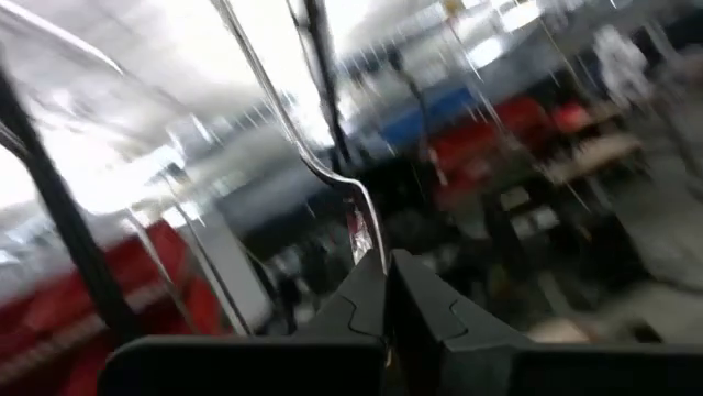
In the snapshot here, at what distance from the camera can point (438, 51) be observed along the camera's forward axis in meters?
2.951

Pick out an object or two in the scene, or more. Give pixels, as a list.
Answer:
- thin silver utensil handle [288, 121]

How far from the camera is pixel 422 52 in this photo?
2.961 meters

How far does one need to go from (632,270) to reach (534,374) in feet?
9.121

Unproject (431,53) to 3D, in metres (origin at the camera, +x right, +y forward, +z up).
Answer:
(0.648, 2.955, 1.227)

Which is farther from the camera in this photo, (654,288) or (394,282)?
(654,288)

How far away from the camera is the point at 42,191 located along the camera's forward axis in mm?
650

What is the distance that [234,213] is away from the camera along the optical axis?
10.079 ft

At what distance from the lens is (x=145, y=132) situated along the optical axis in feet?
10.081

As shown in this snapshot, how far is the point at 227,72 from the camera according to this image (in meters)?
2.860

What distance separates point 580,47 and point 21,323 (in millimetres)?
3842

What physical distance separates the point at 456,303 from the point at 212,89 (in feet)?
10.702

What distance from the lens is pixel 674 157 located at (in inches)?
109.27

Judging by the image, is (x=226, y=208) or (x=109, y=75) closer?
(x=109, y=75)

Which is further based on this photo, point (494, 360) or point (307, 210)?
point (307, 210)

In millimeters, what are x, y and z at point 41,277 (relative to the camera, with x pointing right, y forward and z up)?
(-1203, 1354, -296)

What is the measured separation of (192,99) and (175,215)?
99.4 centimetres

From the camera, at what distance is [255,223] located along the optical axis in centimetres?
304.5
